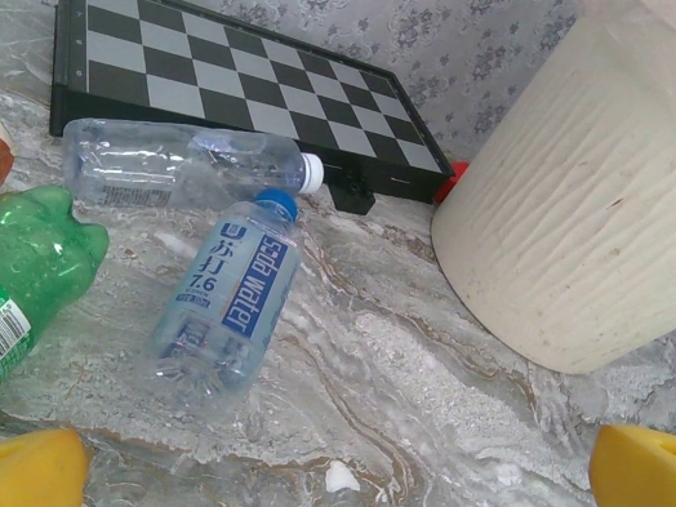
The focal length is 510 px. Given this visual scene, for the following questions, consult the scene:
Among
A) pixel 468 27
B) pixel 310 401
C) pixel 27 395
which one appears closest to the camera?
pixel 27 395

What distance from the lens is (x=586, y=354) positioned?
0.432m

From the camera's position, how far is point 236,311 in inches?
9.88

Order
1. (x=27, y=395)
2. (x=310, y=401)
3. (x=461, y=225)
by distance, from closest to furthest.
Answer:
(x=27, y=395)
(x=310, y=401)
(x=461, y=225)

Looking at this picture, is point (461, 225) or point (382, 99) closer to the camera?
point (461, 225)

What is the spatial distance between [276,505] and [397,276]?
0.724 ft

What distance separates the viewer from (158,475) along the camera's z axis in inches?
9.35

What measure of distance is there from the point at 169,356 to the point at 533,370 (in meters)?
0.319

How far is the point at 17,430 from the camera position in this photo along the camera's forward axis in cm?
22.1

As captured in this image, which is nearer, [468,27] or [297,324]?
[297,324]

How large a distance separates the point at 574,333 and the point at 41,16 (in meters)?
0.520

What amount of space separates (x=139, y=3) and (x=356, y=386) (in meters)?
0.371

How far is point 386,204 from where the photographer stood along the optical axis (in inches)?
19.37

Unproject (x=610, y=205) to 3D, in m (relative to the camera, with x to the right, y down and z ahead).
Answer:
(0.186, -0.032, 0.348)

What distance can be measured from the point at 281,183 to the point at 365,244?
106 mm

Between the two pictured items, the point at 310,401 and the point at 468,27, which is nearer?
the point at 310,401

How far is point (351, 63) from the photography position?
571 millimetres

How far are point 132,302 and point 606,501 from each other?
26.4cm

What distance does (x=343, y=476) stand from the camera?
283mm

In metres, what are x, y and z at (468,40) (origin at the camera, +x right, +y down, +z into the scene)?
(0.154, -0.251, 0.604)

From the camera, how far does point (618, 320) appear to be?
1.293 ft

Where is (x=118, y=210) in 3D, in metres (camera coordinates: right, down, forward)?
(-0.145, -0.028, 0.331)

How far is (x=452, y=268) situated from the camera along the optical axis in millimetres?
454
